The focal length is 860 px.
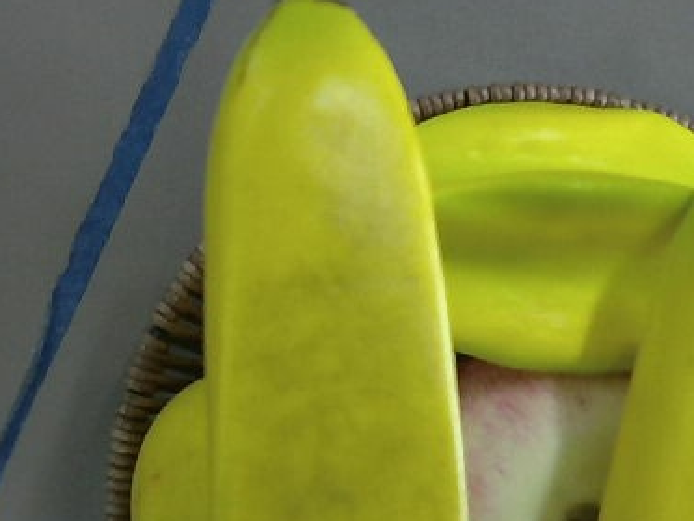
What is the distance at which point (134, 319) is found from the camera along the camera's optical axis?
27.5 centimetres

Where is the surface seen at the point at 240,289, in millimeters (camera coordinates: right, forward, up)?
(-16, 131, -4)

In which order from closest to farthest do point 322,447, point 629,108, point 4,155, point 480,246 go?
point 322,447 → point 480,246 → point 629,108 → point 4,155

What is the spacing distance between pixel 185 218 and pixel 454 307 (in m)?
0.106

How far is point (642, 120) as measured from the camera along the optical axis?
0.225 m

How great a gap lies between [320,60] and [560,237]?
0.089 metres

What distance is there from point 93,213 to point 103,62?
4.9cm

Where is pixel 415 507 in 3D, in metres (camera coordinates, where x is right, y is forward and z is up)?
(0.010, 0.127, -0.036)

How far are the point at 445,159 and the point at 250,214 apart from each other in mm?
93

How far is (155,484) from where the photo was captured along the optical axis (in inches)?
8.04

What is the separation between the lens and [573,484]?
0.207m

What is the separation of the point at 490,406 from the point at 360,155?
0.102 meters

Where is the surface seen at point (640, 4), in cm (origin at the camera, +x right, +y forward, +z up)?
(9.5, 28.9, 8.3)

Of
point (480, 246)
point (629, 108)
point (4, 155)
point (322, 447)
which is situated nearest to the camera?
point (322, 447)

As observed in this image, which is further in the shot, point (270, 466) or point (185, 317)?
point (185, 317)

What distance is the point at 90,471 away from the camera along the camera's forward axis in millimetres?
274

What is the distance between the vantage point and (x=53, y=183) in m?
0.272

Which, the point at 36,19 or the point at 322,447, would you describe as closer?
the point at 322,447

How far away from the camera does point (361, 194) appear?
0.131 metres

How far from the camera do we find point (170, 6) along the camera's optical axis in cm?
27.5

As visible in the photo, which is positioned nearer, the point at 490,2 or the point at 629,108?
the point at 629,108

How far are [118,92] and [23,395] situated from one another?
10.4cm

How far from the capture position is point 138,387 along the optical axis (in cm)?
23.3
